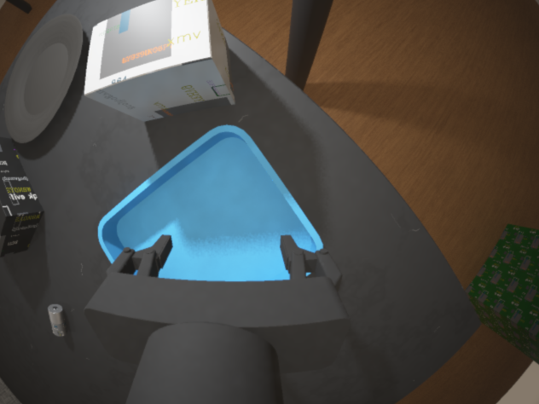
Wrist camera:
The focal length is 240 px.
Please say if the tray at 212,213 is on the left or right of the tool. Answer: left
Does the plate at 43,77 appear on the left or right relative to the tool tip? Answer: left
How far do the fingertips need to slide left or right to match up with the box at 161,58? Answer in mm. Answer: 41 mm left
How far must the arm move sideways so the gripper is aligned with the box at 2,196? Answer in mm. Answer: 312 mm left
